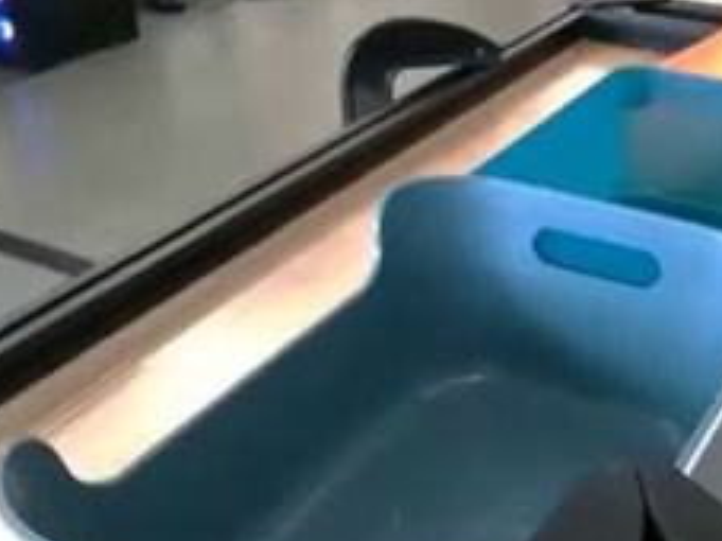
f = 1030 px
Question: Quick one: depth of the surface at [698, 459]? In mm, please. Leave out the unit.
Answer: 224

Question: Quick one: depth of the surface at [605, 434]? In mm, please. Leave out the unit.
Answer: 352

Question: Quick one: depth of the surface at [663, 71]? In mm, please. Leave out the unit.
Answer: 495

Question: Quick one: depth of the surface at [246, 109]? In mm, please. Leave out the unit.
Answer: 3134

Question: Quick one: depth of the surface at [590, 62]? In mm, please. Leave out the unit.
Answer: 719

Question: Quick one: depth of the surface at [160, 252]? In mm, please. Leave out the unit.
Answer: 475

